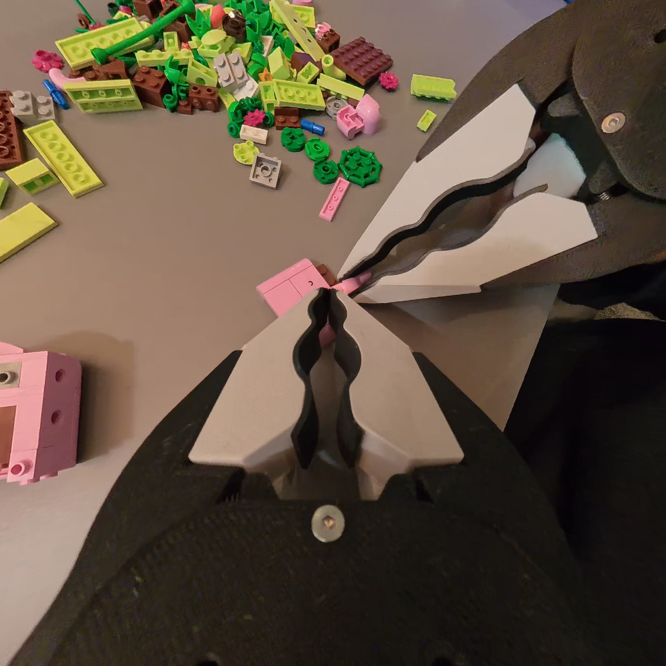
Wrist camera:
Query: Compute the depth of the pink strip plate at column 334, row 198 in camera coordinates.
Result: The distance from the camera to the pink strip plate at column 334, row 198 comes out to 176 mm.
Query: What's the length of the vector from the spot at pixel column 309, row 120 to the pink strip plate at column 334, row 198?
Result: Measured in 3D, the distance from the spot at pixel column 309, row 120 to the pink strip plate at column 334, row 198 is 64 mm.
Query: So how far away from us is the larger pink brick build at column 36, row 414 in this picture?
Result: From the lens, the larger pink brick build at column 36, row 414 is about 101 mm away.
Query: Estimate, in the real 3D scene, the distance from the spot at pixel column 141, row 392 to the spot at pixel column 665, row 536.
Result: In the real scene, the spot at pixel column 141, row 392 and the spot at pixel column 665, row 536 are separated by 234 mm, point to point.
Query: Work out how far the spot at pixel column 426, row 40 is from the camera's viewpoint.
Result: In this image, the depth of the spot at pixel column 426, row 40 is roughly 233 mm.
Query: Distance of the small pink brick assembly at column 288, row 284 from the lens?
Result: The small pink brick assembly at column 288, row 284 sits 148 mm from the camera.
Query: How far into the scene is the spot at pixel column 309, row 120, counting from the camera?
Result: By my estimate, the spot at pixel column 309, row 120 is 190 mm from the camera.
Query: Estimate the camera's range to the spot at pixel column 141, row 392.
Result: The distance between the lens and the spot at pixel column 141, row 392 is 132 mm.
